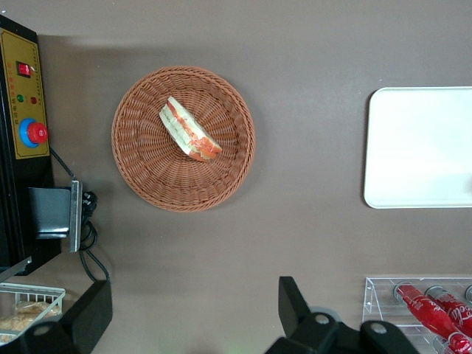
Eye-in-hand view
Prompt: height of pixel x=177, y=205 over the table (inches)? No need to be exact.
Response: Its height is 2 inches.

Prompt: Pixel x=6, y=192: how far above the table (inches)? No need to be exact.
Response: It's 6 inches up.

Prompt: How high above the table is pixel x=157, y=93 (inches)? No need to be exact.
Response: It's 1 inch up.

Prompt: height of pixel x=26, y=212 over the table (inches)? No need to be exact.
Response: Its height is 4 inches.

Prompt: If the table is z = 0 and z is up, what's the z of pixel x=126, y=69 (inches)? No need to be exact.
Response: It's 0 inches up.

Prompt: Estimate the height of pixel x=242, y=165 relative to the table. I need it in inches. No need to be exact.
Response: It's 2 inches up.

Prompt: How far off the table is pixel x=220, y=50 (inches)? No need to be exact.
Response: Its height is 0 inches.

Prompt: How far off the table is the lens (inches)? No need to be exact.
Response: The camera is at 25 inches.

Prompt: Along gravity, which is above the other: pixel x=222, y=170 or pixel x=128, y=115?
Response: Pixel x=128, y=115 is higher.

